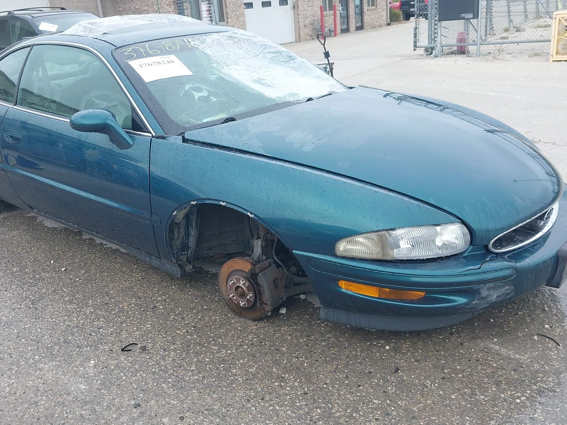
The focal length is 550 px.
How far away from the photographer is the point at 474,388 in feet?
7.73

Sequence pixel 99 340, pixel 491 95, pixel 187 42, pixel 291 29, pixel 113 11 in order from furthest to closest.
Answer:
pixel 291 29 > pixel 113 11 > pixel 491 95 > pixel 187 42 > pixel 99 340

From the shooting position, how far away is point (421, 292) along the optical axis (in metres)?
2.30

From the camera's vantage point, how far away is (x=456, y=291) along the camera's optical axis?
230cm

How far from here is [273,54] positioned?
12.4 ft

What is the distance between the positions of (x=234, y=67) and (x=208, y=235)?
1104mm

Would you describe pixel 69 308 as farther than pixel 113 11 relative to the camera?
No

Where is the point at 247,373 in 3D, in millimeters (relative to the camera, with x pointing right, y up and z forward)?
(-164, -739, 2539)

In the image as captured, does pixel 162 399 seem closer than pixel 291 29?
Yes

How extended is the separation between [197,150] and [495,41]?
10.5 metres

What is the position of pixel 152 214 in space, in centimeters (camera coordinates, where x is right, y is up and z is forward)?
(-69, -1, 290)

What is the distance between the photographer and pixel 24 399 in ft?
8.03

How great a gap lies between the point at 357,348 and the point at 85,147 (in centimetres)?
186

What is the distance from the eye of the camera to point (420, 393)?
2.35 metres

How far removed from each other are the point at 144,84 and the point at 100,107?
0.35 m

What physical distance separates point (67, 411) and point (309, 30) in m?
23.2

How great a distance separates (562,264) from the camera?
8.20 feet

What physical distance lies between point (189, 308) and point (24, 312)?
978 mm

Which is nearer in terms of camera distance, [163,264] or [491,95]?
[163,264]

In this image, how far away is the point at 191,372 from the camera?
2.56m

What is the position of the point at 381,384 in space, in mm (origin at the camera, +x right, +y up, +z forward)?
(424, -744, 2418)

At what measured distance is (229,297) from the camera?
289 centimetres

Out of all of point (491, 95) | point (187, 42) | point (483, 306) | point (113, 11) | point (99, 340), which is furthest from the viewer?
point (113, 11)
